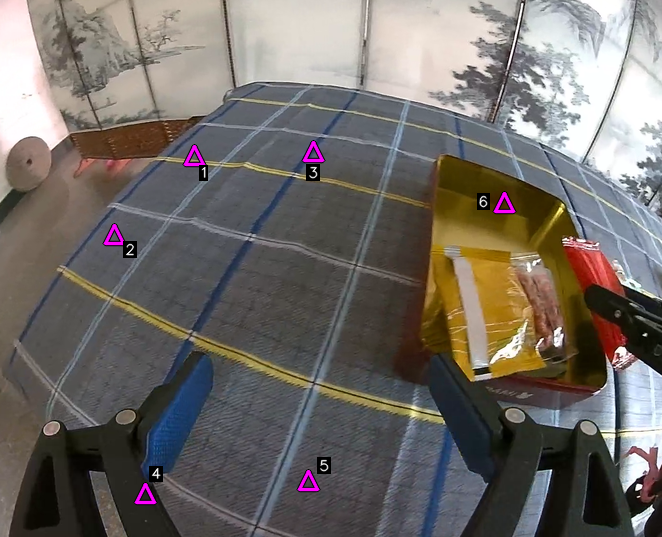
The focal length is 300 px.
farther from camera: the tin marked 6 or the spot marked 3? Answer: the spot marked 3
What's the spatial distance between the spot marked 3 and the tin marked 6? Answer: approx. 251 mm
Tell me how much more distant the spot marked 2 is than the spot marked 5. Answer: approx. 120 mm
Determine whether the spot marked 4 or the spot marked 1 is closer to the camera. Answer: the spot marked 4
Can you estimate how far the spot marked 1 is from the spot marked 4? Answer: approx. 415 mm
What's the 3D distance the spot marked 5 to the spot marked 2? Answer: approx. 316 mm
